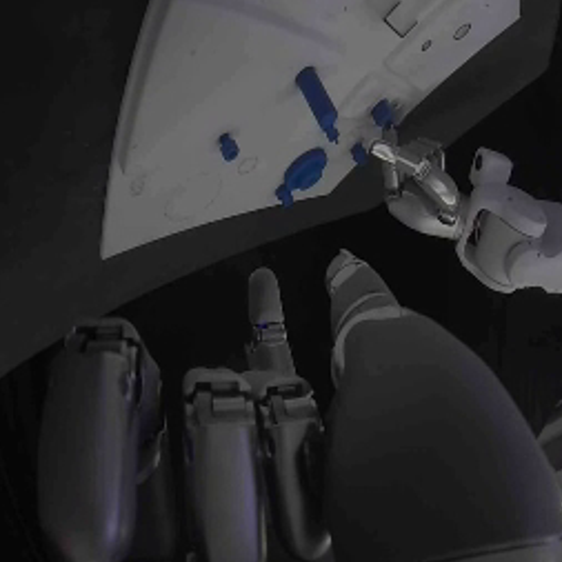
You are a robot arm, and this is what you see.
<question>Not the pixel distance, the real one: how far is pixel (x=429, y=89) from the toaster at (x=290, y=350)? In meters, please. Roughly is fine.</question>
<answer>Not visible</answer>
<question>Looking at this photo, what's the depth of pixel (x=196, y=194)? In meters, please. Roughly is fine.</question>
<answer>~0.27 metres</answer>
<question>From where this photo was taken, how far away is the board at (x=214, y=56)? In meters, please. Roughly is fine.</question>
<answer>~0.14 metres</answer>
